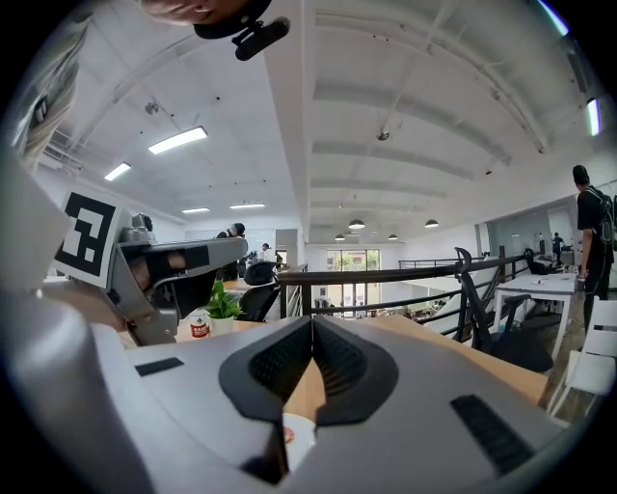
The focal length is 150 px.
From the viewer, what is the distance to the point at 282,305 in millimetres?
865

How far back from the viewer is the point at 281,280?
884 mm

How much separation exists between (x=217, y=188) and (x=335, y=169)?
4.316 m

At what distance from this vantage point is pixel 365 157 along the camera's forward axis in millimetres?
3378

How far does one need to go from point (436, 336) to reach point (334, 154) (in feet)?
12.928

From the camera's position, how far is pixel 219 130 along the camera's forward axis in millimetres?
2321

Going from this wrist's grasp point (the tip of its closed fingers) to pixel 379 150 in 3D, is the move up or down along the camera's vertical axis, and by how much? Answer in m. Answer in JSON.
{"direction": "up", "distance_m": 2.438}

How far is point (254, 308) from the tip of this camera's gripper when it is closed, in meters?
0.974

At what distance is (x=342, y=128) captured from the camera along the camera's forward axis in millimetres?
2552

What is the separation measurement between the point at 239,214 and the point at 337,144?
4529 mm

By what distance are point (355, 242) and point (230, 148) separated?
6.791m

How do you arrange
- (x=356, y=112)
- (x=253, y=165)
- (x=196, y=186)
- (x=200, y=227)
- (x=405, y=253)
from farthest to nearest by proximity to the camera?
(x=405, y=253) → (x=200, y=227) → (x=196, y=186) → (x=253, y=165) → (x=356, y=112)

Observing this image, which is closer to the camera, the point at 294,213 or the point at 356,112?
the point at 356,112

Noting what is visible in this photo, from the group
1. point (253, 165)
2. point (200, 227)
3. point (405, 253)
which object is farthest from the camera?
point (405, 253)

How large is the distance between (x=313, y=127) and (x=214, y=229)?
215.23 inches

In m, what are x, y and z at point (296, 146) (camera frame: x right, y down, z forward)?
(-0.145, -0.949, 1.241)

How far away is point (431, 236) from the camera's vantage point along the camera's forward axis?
19.171 feet

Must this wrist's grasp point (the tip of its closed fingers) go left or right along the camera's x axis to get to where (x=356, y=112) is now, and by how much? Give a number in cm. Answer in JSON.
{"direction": "right", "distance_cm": 84.0}

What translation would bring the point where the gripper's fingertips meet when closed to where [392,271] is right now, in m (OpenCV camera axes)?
(0.571, 0.131, 0.824)

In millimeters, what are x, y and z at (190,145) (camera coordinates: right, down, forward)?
(-2907, -2400, 2488)

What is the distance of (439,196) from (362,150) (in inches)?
166.14

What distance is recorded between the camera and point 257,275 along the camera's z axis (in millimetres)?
949

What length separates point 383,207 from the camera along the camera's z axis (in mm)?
5811

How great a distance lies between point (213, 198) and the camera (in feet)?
17.382

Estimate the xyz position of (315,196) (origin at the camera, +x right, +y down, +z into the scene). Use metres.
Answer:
(0.161, -1.877, 5.448)

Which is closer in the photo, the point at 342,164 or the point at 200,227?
the point at 342,164

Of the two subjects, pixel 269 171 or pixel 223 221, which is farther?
pixel 223 221
